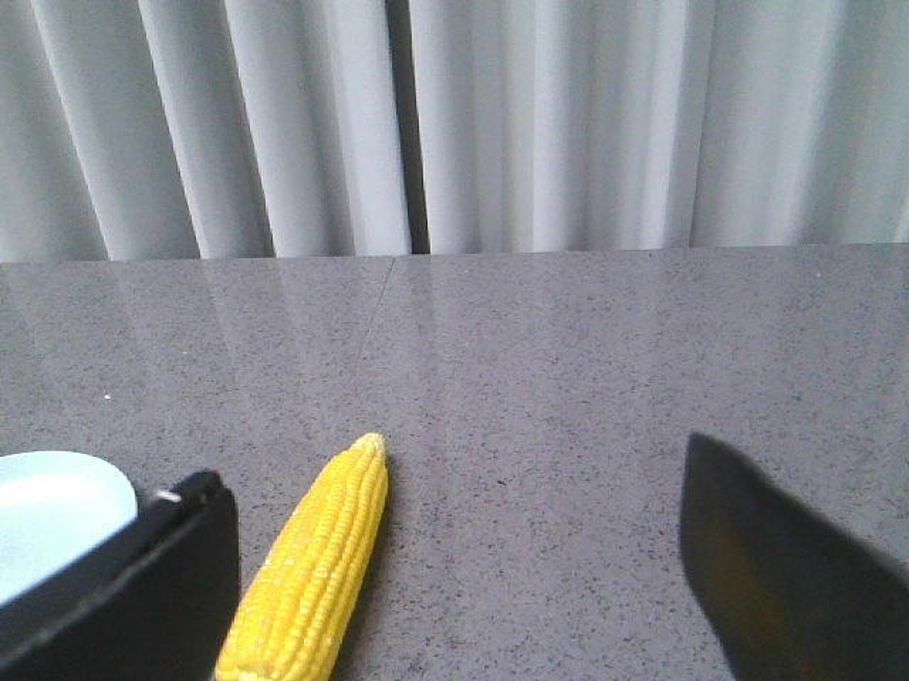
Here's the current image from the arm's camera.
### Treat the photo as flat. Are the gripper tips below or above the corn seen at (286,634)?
above

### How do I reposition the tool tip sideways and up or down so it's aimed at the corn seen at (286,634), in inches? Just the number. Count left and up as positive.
+3.0, -6.5

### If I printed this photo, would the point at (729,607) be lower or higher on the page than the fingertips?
lower

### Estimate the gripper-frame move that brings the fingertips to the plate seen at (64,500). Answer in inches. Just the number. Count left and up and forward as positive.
+10.0, -7.7, +11.3

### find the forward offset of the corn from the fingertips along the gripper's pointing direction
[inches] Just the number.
5.7

